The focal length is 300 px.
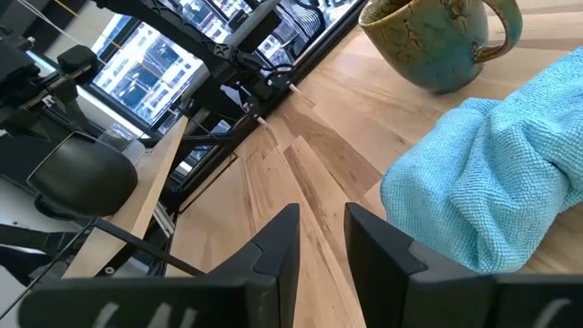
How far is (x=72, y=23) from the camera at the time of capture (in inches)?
111.90

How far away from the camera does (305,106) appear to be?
1.904 feet

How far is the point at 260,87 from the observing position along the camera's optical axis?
691mm

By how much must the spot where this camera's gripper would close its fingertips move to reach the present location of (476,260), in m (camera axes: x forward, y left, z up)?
(0.055, -0.090, -0.035)

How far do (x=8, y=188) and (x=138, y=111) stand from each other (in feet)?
4.333

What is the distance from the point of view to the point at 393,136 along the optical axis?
13.15 inches

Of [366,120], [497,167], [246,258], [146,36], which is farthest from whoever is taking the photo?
[146,36]

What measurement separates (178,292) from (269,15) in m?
1.042

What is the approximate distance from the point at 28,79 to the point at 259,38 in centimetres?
72.2

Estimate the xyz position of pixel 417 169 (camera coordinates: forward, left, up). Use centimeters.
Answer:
(20.2, -8.2, -0.3)

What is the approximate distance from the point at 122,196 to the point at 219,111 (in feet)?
2.187

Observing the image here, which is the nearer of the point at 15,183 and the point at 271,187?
the point at 271,187

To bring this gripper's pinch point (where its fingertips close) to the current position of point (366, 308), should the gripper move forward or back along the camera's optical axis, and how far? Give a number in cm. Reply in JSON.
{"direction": "back", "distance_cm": 2.6}

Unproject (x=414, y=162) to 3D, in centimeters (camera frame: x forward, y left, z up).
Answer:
(20.8, -8.3, 0.2)

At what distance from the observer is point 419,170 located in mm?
200

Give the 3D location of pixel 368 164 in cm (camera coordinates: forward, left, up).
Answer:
(33.4, -8.0, 0.1)

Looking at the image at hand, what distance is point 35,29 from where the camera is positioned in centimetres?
278.3

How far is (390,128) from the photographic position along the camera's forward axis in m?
0.348

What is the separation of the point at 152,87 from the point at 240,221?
331.0 cm

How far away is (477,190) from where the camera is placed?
165mm

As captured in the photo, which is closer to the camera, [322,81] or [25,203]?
[322,81]

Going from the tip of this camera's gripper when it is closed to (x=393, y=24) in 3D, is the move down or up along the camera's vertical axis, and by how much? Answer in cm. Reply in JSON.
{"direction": "up", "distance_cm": 14.1}

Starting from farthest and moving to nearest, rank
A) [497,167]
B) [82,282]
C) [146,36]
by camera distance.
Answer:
[146,36], [497,167], [82,282]

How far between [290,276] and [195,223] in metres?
0.581

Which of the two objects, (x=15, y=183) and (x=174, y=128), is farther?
(x=15, y=183)

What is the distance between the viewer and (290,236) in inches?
3.03

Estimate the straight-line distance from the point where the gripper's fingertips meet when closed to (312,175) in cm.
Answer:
29.4
